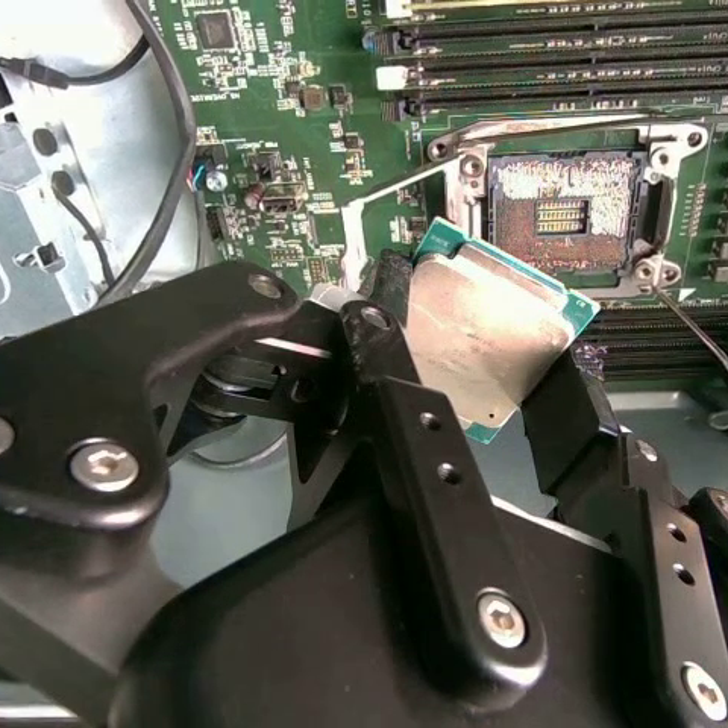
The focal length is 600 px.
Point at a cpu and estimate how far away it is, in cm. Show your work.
Pixel: (487, 334)
Endpoints: (412, 267), (541, 375)
Apparent size = sqrt((541 - 412)^2 + (375 - 267)^2) = 168 px
Real size: about 4.2 cm
Depth = focal length * real size / apparent size = 600 * 4.2 / 168 = 15.0 cm
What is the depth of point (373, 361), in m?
0.102
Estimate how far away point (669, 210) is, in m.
0.231
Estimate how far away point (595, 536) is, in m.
0.102
